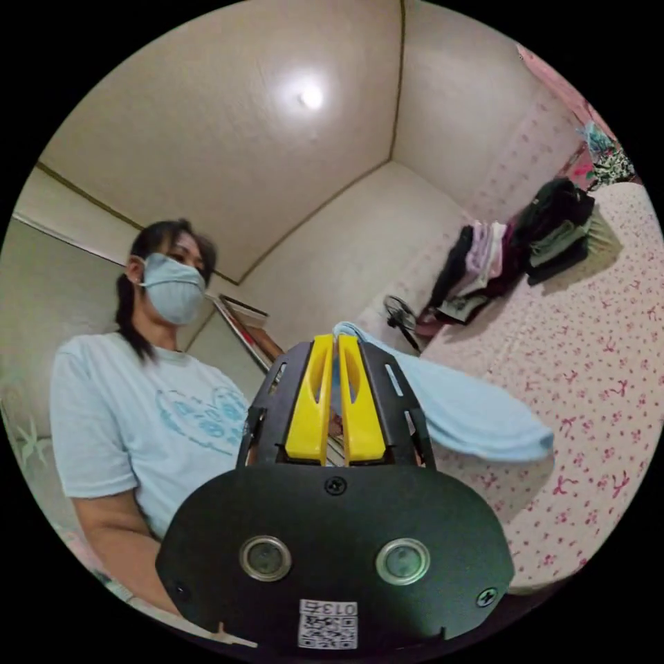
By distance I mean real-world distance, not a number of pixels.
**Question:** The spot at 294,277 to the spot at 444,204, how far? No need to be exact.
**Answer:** 2.5 m

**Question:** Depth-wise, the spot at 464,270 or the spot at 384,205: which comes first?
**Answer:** The spot at 464,270

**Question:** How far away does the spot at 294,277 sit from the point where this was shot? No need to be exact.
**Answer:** 2.6 m

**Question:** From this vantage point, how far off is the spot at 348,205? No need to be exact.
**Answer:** 2.5 m

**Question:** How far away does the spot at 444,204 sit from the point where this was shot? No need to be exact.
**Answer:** 2.2 m

